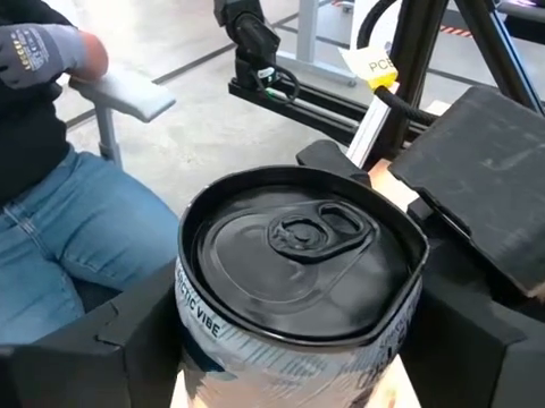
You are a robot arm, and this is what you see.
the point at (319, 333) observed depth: 6.9 centimeters
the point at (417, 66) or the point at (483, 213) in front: the point at (483, 213)
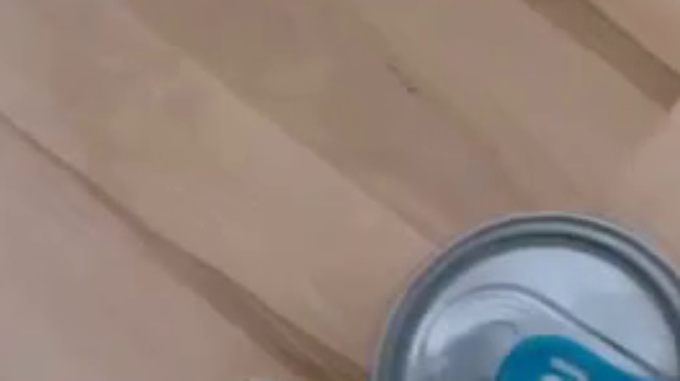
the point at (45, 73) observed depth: 27.2 centimeters
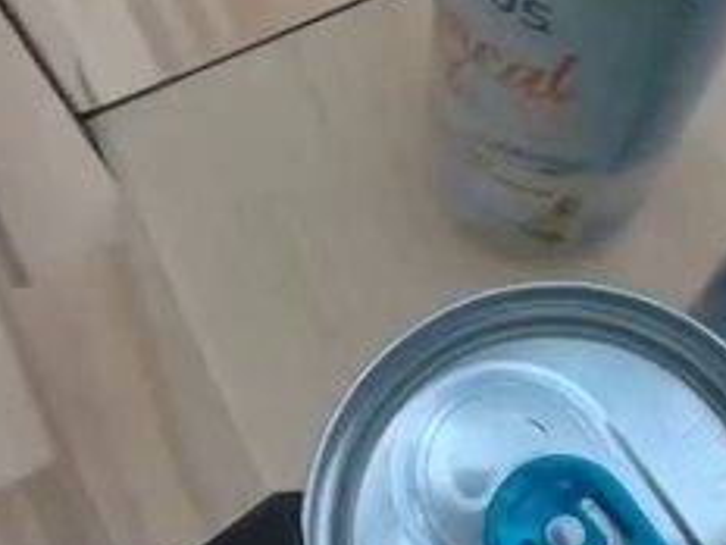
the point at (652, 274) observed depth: 24.5 centimeters
